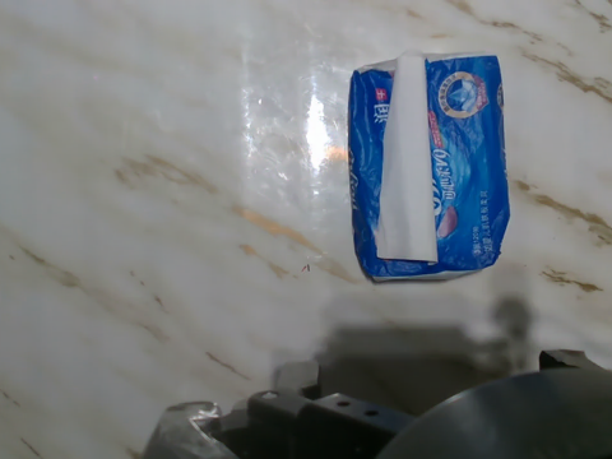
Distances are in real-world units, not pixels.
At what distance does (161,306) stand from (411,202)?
0.649 ft

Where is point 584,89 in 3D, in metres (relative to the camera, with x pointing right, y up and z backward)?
(0.202, 0.101, -0.414)

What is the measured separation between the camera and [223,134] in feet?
1.39

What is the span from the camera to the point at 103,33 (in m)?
0.43

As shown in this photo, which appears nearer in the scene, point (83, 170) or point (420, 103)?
point (420, 103)

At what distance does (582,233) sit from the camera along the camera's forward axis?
41.6 cm

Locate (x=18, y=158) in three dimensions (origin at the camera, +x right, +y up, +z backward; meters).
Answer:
(-0.209, 0.052, -0.431)

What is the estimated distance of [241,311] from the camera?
42.6 cm

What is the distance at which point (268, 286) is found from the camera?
0.42 metres

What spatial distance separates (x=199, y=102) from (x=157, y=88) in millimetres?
32

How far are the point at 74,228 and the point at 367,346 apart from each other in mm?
232

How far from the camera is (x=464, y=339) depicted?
0.42m

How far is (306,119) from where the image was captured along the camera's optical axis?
1.387 ft

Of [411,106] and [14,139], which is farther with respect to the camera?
[14,139]

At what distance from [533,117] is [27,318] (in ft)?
1.30

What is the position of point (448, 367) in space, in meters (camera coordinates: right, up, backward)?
(0.105, -0.102, -0.421)

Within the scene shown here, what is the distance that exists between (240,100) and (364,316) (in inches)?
7.20

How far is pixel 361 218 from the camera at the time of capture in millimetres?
389

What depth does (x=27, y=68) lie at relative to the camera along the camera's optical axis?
1.409 feet

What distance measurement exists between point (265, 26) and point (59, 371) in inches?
11.57
